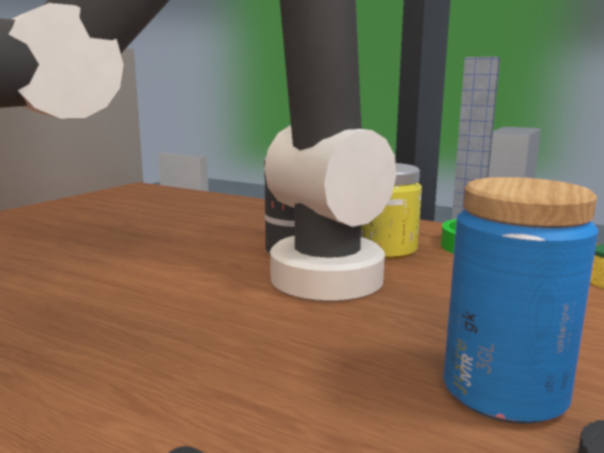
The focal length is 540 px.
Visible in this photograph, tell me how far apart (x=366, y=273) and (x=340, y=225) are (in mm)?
48

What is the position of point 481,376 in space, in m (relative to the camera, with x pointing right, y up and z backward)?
(0.102, -0.085, -0.305)

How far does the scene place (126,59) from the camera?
0.955 metres

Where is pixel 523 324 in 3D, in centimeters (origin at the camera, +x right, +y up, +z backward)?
(11.8, -5.2, -28.7)

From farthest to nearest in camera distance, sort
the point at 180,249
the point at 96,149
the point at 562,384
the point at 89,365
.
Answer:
the point at 96,149
the point at 180,249
the point at 89,365
the point at 562,384

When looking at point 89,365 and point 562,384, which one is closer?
point 562,384

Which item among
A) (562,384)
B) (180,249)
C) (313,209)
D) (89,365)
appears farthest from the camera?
(180,249)

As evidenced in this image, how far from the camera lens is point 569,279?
0.923 ft

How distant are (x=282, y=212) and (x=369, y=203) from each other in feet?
0.407

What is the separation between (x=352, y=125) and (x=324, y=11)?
0.094 meters

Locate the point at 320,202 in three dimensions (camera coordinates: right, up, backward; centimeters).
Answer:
(1.5, 2.0, -45.0)

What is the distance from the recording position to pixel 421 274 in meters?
0.546

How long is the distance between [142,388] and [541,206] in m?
0.258

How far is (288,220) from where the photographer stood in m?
0.567

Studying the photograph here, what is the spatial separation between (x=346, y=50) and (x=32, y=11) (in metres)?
0.234

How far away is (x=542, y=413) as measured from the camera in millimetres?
301

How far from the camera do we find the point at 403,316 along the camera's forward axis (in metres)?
0.448

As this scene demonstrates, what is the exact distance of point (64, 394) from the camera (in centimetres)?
33.5

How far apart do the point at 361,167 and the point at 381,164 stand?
2.3 centimetres

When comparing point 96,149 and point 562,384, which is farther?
point 96,149

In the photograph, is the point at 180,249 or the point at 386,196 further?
the point at 180,249

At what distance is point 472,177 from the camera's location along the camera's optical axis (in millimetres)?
1914

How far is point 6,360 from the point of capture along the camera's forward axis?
374 millimetres
